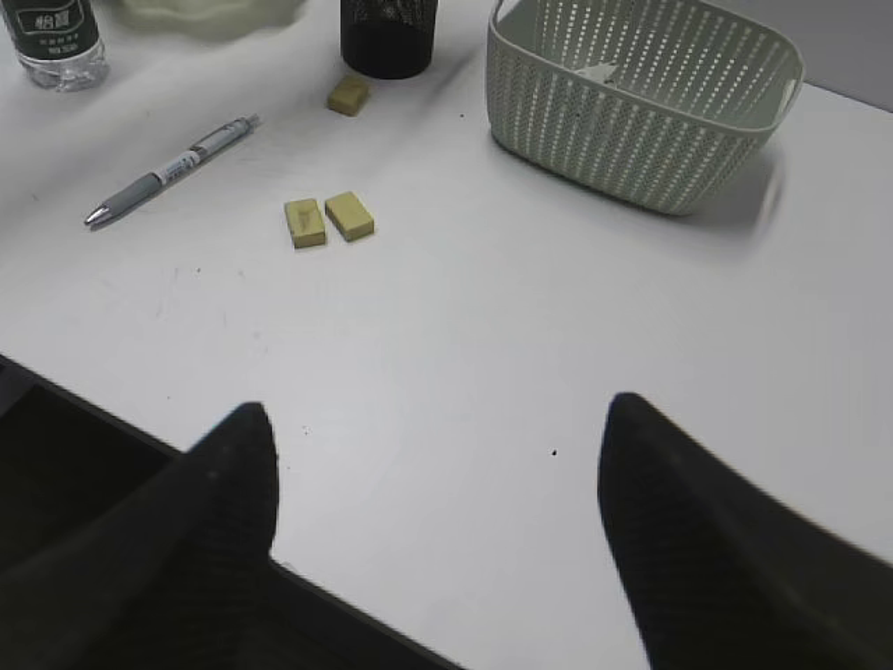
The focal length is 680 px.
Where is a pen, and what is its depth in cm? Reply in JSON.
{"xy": [149, 184], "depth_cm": 45.5}
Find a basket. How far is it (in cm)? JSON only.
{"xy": [643, 101], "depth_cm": 42.9}
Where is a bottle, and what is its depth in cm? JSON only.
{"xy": [60, 49], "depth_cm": 48.9}
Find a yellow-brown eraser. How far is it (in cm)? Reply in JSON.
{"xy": [345, 210], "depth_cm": 45.8}
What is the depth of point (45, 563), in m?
0.072
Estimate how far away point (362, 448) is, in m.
0.366
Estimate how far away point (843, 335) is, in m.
0.450
